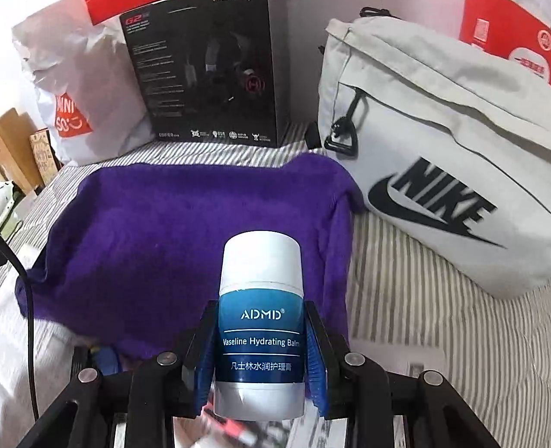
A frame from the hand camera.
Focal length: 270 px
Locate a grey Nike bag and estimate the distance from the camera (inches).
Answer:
x=450, y=180, 7 inches
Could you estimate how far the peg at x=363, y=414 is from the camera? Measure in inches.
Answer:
I don't see any peg in this image.
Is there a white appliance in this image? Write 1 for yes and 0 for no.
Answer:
0
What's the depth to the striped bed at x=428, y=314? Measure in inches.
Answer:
8 inches
